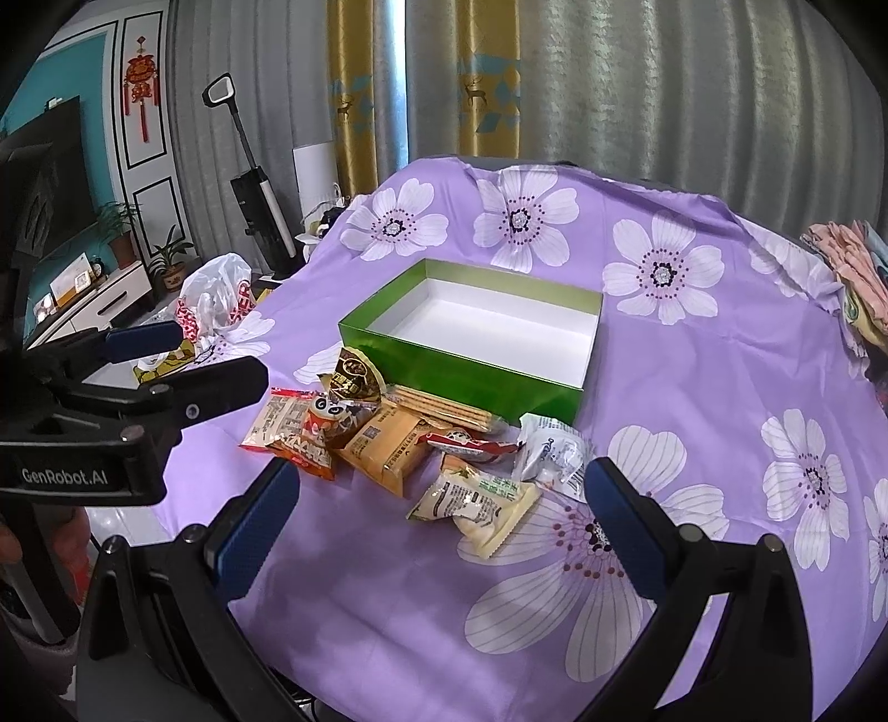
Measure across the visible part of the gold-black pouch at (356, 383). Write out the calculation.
Actual size ≈ 6.0 cm
Endpoints: (336, 365), (379, 402)
Size in the image = √((379 − 336)² + (402 − 365)²) = 57 px
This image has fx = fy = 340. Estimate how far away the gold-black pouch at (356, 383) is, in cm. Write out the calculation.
Depth = focal length × actual size / size in the image = 340 × 6.0 / 57 = 35.8 cm
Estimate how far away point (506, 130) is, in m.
0.89
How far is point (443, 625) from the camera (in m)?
0.18
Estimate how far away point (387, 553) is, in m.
0.23
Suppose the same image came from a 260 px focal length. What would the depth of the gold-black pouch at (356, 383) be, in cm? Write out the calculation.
Depth = focal length × actual size / size in the image = 260 × 6.0 / 57 = 27.4 cm
